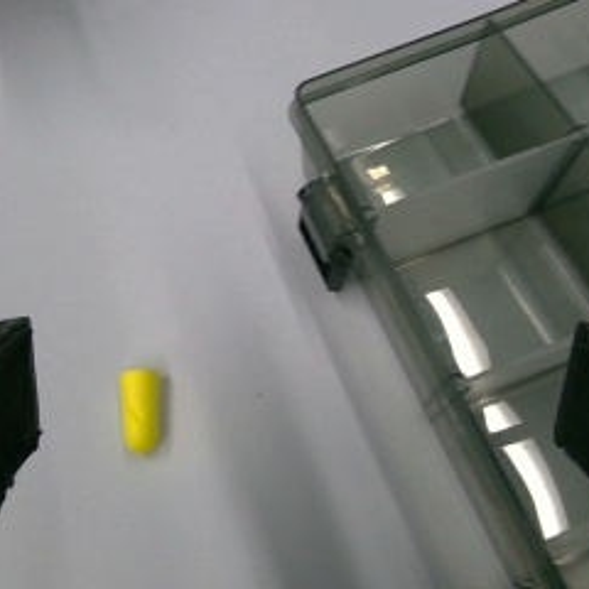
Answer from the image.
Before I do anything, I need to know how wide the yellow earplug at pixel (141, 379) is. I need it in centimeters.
1.2 cm
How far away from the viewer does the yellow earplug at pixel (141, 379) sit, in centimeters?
16.7 cm
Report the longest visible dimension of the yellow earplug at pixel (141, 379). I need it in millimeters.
25 mm
